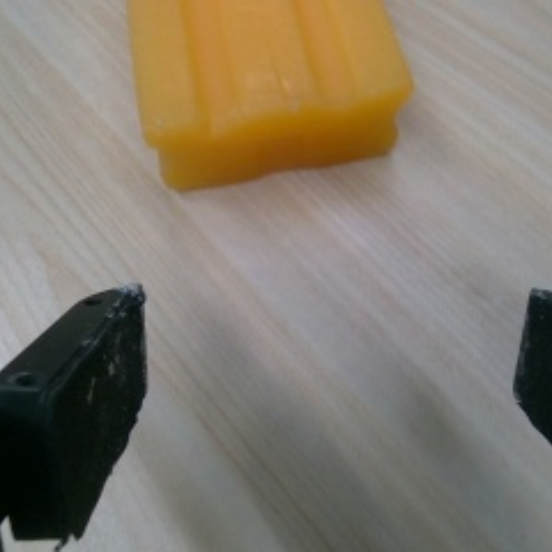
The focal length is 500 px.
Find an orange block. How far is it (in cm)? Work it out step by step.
Location: (267, 74)
Endpoints: (136, 98), (408, 67)
Size in the image = √((408 − 136)² + (98 − 67)²) = 274 px
Real size ≈ 7.2 cm
Distance = focal length × real size ÷ size in the image = 500 × 7.2 ÷ 274 = 13.1 cm
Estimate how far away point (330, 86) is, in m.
0.129
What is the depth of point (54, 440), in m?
0.064
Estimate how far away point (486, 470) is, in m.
0.126
